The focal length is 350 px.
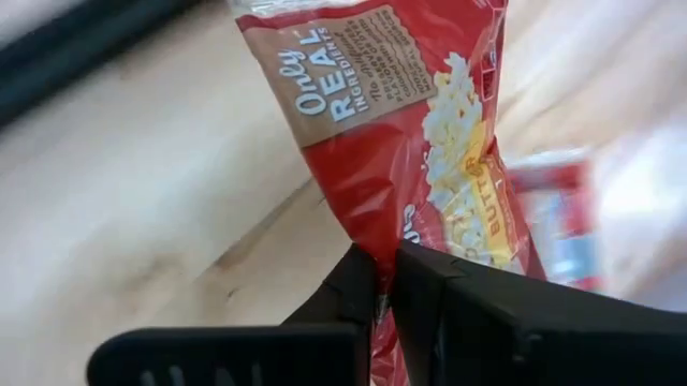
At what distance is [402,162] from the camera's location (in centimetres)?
9.6

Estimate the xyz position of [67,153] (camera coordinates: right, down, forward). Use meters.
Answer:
(-0.130, -0.020, 0.160)

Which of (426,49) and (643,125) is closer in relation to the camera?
(426,49)

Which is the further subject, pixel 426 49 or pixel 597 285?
pixel 597 285

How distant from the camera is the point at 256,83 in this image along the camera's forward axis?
192mm

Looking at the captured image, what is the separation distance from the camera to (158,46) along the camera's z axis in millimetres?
176

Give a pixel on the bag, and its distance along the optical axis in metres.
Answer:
(408, 129), 0.098 metres

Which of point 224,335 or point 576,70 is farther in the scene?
point 576,70

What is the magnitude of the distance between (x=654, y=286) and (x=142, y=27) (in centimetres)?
38.0

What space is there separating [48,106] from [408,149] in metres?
0.17

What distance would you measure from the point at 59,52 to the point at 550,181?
286 millimetres

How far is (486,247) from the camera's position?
130mm

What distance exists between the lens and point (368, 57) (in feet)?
0.32

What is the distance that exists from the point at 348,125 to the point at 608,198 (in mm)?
279

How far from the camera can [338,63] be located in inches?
3.66

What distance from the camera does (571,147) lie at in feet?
0.88

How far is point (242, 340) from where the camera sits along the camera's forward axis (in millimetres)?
35

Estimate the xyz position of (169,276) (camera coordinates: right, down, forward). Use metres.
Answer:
(-0.088, 0.039, 0.171)
